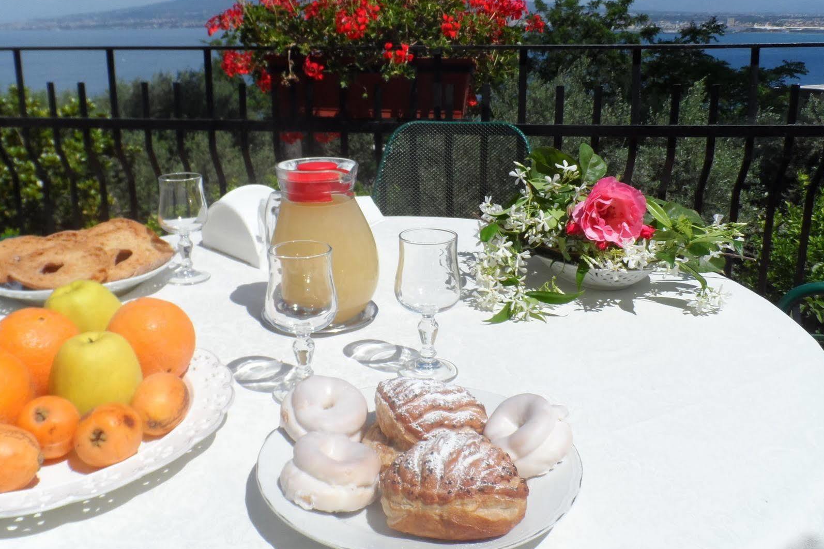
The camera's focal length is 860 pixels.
<question>camera distance: the flower box on railing seen at x=369, y=85 less than the plate of pastries seen at x=417, y=468?
(a) Yes
(b) No</question>
<answer>b</answer>
<question>Let me know how far beyond the white serving plate seen at x=402, y=546 the wine glass seen at x=300, y=300 sits along the viewing direction.
(a) 18 centimetres
(b) 29 centimetres</question>
<answer>a</answer>
<question>What distance is the glass pitcher from the camera at?
(a) 199 centimetres
(b) 94 centimetres
(c) 418 centimetres
(d) 881 centimetres</question>
<answer>b</answer>
<question>Is pixel x=299, y=223 less than 40 centimetres from the camera?
(a) Yes
(b) No</question>
<answer>b</answer>
<question>how far the flower box on railing seen at x=369, y=85 from the plate of pastries seen at x=417, y=468
(a) 181 centimetres
(b) 93 centimetres</question>
<answer>a</answer>
